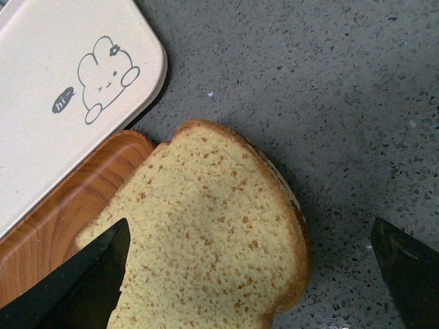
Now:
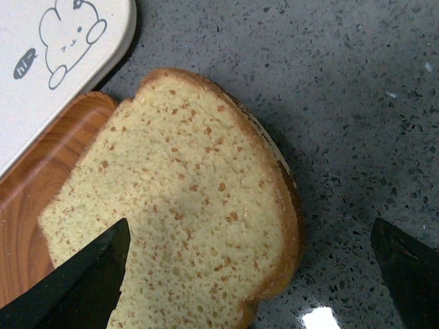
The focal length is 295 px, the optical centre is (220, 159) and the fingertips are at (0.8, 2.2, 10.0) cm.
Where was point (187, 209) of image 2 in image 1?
[215, 236]
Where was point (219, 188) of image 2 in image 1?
[243, 220]
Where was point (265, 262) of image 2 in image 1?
[280, 282]
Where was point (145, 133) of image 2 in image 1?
[180, 171]
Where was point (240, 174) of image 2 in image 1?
[261, 210]
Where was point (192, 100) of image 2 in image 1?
[220, 147]
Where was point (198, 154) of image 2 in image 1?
[225, 192]
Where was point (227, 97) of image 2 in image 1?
[250, 147]
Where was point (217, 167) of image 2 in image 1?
[241, 203]
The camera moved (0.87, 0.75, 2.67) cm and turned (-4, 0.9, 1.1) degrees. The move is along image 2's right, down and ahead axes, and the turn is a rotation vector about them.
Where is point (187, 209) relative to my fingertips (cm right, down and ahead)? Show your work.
Same point in image 1: (215, 236)
Lens distortion: small
With the camera's turn undone = (215, 236) rotated by (4, -0.9, -1.1) degrees = (212, 215)
Parallax in x = 212 - 187 = 25 px
Pixels from centre = 212 - 220 = -8 px
Depth = (focal length · move right - pixels from centre · move ahead) / parallax = (295 · 0.87 - (-8) · 2.67) / 25 = (256.65 - (-21.36)) / 25 = 278.01 / 25 = 11.1 cm
Right of the camera = (x - centre x) · depth / focal length = (187 - 220) · 11.1 / 295 = -1.2 cm
Down from the camera = (y - centre y) · depth / focal length = (209 - 159) · 11.1 / 295 = 1.9 cm
Offset = (right, down, depth) - fingertips = (-1.2, 1.9, 11.1) - (0.8, 2.2, 10.0) = (-2.0, -0.3, 1.1) cm
Between the fingers? maybe
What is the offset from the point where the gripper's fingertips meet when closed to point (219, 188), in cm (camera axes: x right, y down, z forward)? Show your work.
Same point in image 1: (243, 220)
Lens distortion: small
With the camera's turn undone = (243, 220) rotated by (4, -0.9, -1.1) degrees = (239, 198)
Parallax in x = 239 - 219 = 20 px
Pixels from centre = 239 - 220 = 19 px
Depth = (focal length · move right - pixels from centre · move ahead) / parallax = (295 · 0.87 - 19 · 2.67) / 20 = (256.65 - 50.73) / 20 = 205.92 / 20 = 10.3 cm
Right of the camera = (x - centre x) · depth / focal length = (219 - 220) · 10.3 / 295 = 0.0 cm
Down from the camera = (y - centre y) · depth / focal length = (188 - 159) · 10.3 / 295 = 1.0 cm
Offset = (right, down, depth) - fingertips = (0.0, 1.0, 10.3) - (0.8, 2.2, 10.0) = (-0.8, -1.2, 0.3) cm
Between the fingers? maybe
